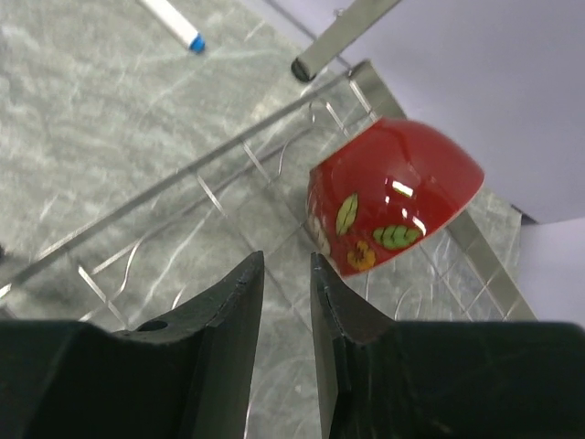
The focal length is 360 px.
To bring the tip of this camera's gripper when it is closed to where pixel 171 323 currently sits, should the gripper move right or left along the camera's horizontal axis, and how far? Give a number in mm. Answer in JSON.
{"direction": "left", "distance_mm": 23}

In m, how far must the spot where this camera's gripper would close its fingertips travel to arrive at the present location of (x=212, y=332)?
0.079

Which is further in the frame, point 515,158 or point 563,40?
point 515,158

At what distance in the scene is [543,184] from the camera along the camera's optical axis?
425mm

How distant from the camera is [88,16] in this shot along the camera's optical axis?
0.234 m

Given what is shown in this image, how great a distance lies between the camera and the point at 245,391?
0.106 metres

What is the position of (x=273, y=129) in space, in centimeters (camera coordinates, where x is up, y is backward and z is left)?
(7.2, -29.2, 2.1)

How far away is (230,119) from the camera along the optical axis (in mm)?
273

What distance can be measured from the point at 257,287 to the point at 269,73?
222mm

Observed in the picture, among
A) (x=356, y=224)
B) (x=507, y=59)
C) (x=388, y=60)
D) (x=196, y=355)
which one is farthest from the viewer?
(x=388, y=60)

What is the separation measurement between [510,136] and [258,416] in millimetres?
368

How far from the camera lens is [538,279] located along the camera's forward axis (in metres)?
0.461

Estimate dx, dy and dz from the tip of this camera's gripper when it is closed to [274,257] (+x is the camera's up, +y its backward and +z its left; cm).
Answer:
(-1.1, -12.2, 1.3)

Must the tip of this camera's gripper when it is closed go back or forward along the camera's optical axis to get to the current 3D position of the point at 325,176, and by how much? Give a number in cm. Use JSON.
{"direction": "forward", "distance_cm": 5.9}

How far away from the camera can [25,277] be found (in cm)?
19.2

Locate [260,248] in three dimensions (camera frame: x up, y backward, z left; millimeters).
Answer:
(-23, -266, 28)

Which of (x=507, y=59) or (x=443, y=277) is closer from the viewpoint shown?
(x=507, y=59)

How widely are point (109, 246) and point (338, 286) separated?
0.168 m

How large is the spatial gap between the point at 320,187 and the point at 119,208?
12.5cm

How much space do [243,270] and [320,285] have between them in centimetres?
3.0

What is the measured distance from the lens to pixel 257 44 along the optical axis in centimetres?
29.9

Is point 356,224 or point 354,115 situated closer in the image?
point 356,224

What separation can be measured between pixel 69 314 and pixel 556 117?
434 millimetres

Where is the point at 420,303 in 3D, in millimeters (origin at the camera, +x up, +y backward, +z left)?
(-81, -339, -115)

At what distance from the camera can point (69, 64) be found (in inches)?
8.77

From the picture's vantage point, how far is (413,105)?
399 mm

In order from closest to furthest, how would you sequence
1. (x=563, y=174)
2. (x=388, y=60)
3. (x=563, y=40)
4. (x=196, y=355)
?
(x=196, y=355) < (x=563, y=40) < (x=388, y=60) < (x=563, y=174)
